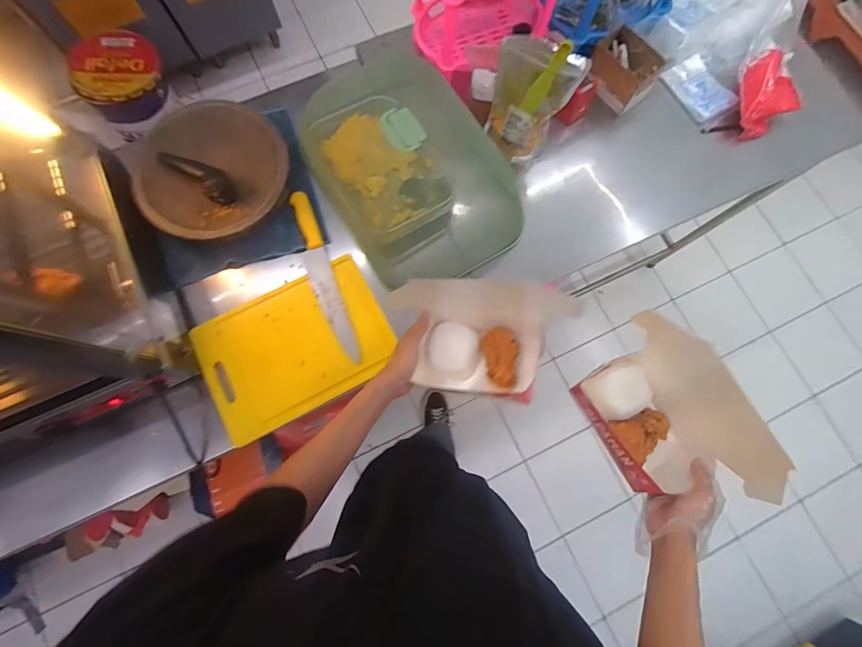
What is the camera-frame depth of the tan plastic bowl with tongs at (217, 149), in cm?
76.7
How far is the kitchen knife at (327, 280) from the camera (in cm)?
77.8
